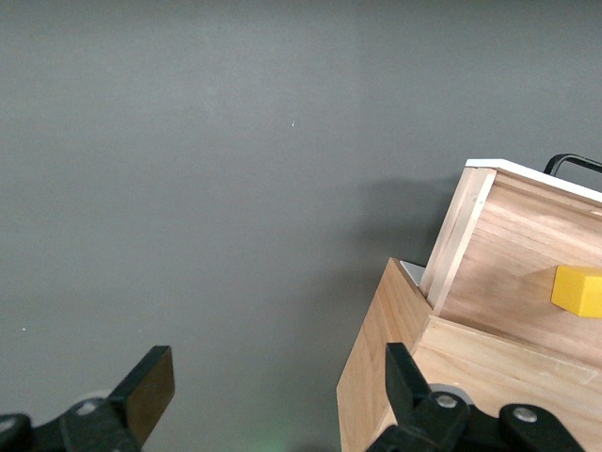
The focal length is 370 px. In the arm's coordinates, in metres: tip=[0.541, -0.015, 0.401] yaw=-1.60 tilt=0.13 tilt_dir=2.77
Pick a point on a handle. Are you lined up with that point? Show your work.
Handle: pixel (552, 167)
Spot straight below the gripper: (308, 213)
Offset right in the image ≈ 0.276 m
Offset up in the image ≈ 0.072 m
Image right, in the arm's axes = (cos(yaw), sin(yaw)) = (cos(-1.60), sin(-1.60)) = (-0.029, -1.000)
Image up, in the arm's axes = (-sin(yaw), cos(yaw)) = (1.000, -0.029)
Move = offset right × image right + offset up × image up = 0.276 × (-0.029, -1.000) + 0.072 × (1.000, -0.029) = (0.064, -0.278) m
Goal = tip + move = (0.541, -0.015) + (0.064, -0.278) = (0.605, -0.293) m
Distance to move = √(0.064² + (-0.278)²) = 0.285 m
Lined up (within 0.02 m)? 0.285 ≥ 0.02, so no
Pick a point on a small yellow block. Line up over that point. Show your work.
Small yellow block: pixel (578, 284)
Spot straight below the gripper: (308, 213)
Offset right in the image ≈ 0.319 m
Offset up in the image ≈ -0.065 m
Image right, in the arm's axes = (cos(yaw), sin(yaw)) = (cos(-1.60), sin(-1.60)) = (-0.029, -1.000)
Image up, in the arm's axes = (-sin(yaw), cos(yaw)) = (1.000, -0.029)
Move = offset right × image right + offset up × image up = 0.319 × (-0.029, -1.000) + (-0.065) × (1.000, -0.029) = (-0.074, -0.317) m
Goal = tip + move = (0.541, -0.015) + (-0.074, -0.317) = (0.467, -0.332) m
Distance to move = √((-0.074)² + (-0.317)²) = 0.326 m
Lined up before moving (within 0.02 m)? 0.326 ≥ 0.02, so no
